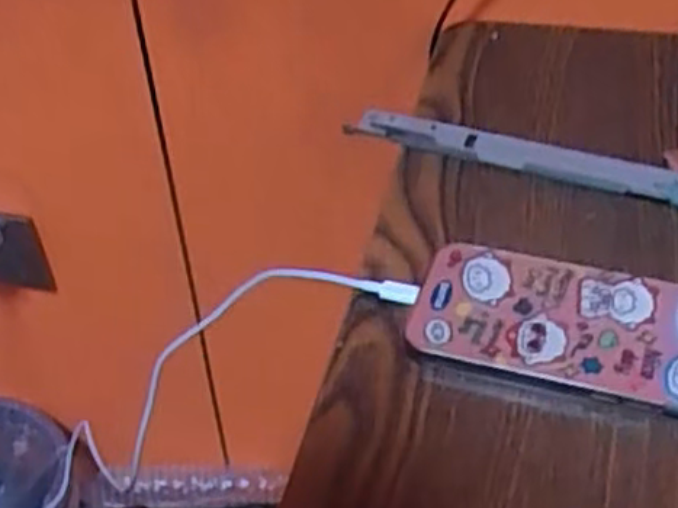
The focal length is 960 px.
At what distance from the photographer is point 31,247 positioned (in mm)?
922

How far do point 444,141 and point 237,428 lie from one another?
56.7 cm

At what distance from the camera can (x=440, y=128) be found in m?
0.538

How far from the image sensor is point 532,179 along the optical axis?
0.514 meters

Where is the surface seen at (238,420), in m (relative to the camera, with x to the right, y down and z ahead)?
(-0.107, 0.178, 1.014)

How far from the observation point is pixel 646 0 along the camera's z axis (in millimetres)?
596

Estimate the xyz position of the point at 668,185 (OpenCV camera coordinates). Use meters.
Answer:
(0.161, -0.033, 0.483)

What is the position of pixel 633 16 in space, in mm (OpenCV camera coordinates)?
(180, -144, 610)

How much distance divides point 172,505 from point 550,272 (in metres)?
0.681

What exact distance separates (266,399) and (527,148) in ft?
1.817

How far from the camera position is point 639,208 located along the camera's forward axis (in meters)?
0.483

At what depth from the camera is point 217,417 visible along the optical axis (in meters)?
1.015

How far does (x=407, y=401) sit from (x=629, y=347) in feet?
0.311

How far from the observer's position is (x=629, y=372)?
39.5 centimetres

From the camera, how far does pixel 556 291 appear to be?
1.419 feet

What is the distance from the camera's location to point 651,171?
0.491 m
